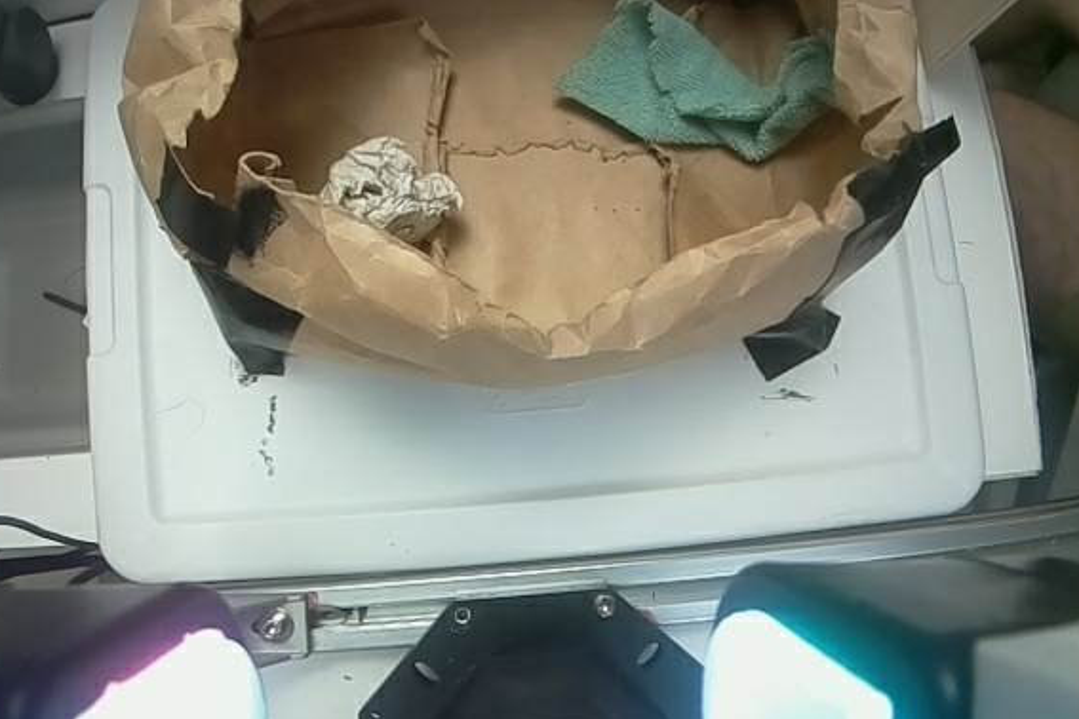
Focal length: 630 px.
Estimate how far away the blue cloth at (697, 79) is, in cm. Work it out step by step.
Actual span ≈ 10.2 cm
Edge pixels: (589, 53), (823, 110)
Apparent span = √((823 - 589)² + (110 - 53)²) = 241 px
Depth = focal length × actual span / apparent span = 630 × 10.2 / 241 = 26.7 cm
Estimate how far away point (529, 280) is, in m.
0.28
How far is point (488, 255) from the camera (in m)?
0.29
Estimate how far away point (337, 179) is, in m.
0.25
